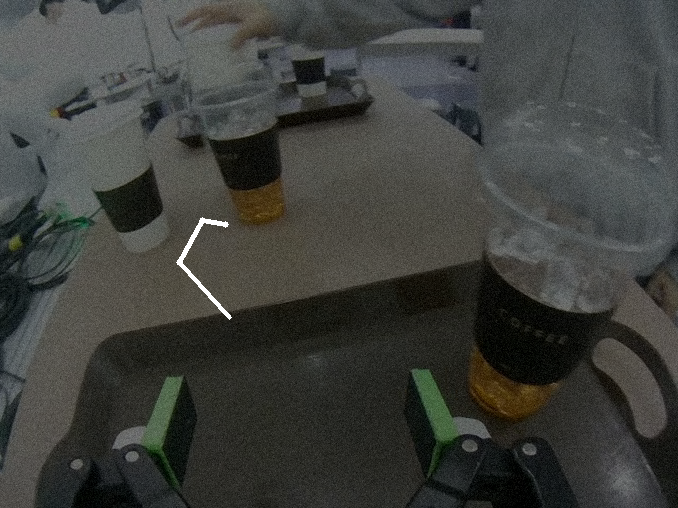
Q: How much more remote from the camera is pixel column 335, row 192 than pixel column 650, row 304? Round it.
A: 20 cm
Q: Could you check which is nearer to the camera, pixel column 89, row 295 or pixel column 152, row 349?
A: Pixel column 152, row 349
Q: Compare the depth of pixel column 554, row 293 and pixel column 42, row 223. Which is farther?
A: Pixel column 42, row 223
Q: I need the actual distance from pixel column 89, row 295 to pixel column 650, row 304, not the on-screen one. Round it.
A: 57 cm
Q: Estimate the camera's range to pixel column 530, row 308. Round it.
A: 15 cm
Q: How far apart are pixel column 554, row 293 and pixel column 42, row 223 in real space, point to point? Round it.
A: 94 cm
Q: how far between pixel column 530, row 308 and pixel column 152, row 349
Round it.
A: 26 cm
